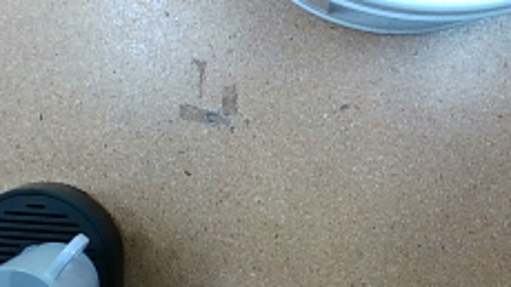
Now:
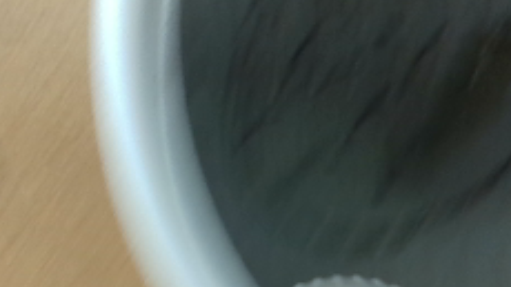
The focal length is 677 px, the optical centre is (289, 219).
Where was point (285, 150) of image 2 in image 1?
out of view
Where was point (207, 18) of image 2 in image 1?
out of view
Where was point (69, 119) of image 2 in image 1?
out of view
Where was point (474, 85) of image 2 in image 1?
out of view
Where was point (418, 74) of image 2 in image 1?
out of view
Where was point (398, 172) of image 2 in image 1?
out of view
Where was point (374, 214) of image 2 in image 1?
out of view
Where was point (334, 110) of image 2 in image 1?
out of view
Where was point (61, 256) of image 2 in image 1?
out of view
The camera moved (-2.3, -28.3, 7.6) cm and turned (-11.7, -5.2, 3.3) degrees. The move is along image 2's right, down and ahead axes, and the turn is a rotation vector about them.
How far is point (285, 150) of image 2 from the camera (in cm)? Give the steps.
Match in image 1: out of view, so can't triangulate
Estimated depth ≈ 17.9 cm
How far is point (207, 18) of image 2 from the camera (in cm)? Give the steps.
Match in image 1: out of view, so can't triangulate
Estimated depth ≈ 16.6 cm
